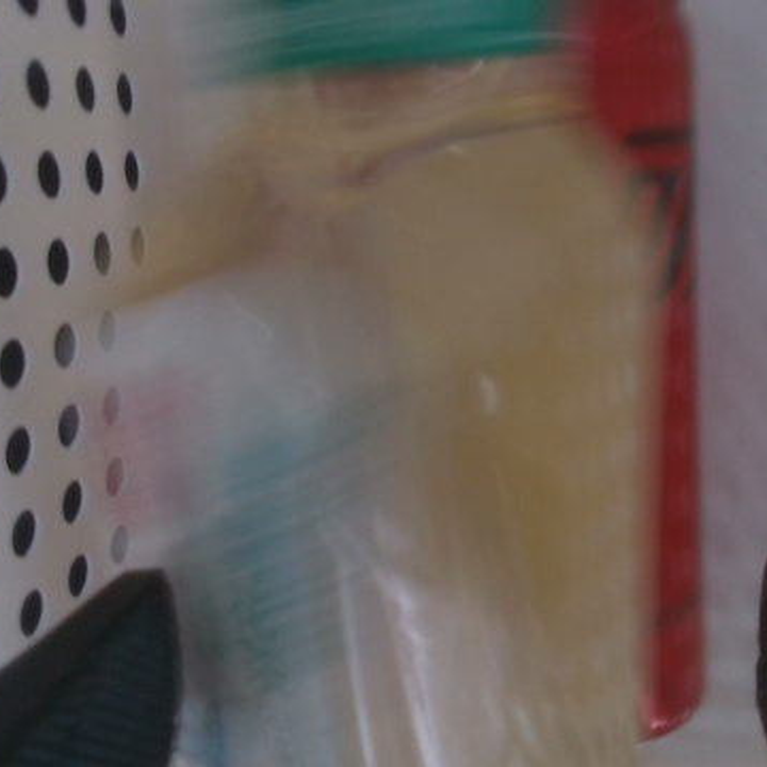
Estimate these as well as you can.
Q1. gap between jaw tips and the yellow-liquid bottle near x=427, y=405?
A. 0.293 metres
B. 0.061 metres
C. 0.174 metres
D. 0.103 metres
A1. D. 0.103 metres

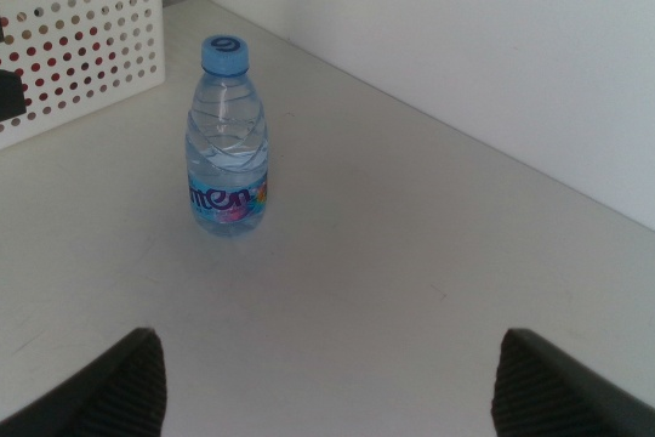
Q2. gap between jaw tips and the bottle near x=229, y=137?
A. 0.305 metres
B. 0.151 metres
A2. A. 0.305 metres

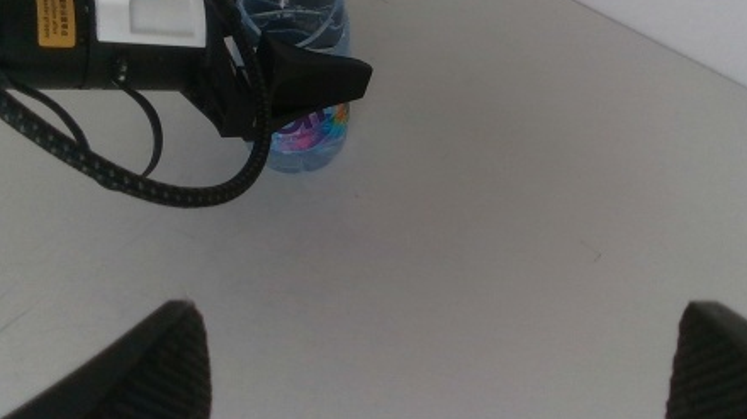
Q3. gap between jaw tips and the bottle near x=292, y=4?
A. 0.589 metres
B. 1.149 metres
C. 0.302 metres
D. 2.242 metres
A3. C. 0.302 metres

